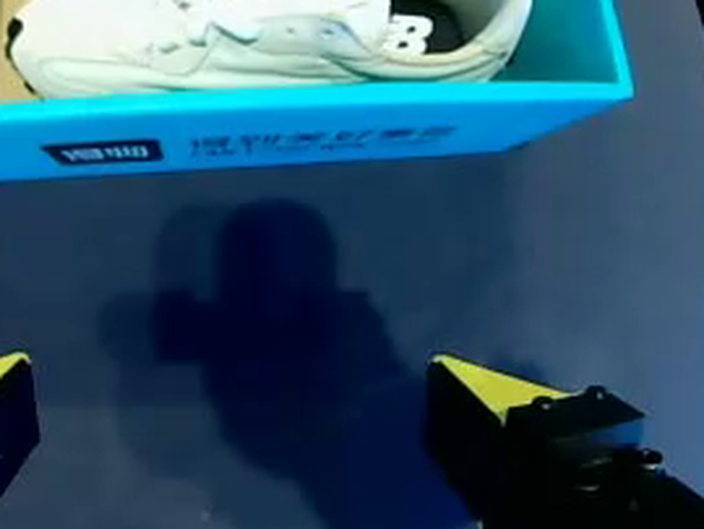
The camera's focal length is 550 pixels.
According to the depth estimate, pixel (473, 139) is 32.0 cm from the camera.
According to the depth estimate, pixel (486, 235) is 38.2 cm from the camera.
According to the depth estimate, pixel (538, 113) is 26.7 cm from the camera.
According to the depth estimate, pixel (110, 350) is 31.2 cm from the camera.
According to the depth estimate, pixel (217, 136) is 24.1 cm from the camera.
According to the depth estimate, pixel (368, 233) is 35.7 cm from the camera.
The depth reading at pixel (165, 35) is 23.6 cm.
